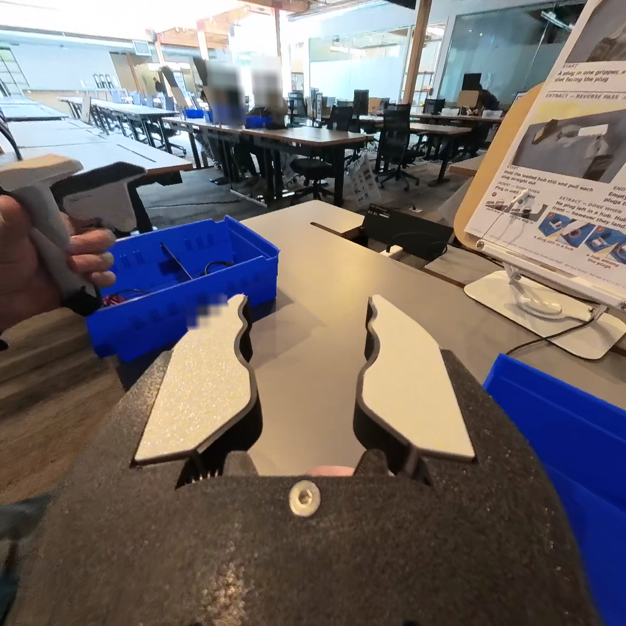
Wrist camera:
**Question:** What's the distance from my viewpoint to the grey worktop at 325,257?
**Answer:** approx. 643 millimetres

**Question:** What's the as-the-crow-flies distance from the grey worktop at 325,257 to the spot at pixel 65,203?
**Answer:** approx. 473 millimetres

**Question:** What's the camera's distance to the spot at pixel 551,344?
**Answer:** approx. 428 millimetres

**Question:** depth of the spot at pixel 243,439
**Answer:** approx. 72 millimetres

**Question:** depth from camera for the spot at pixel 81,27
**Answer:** approx. 4608 millimetres

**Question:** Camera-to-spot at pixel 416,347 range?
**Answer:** approx. 91 millimetres

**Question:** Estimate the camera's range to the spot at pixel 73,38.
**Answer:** approx. 4649 millimetres

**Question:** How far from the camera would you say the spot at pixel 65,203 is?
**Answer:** approx. 259 millimetres

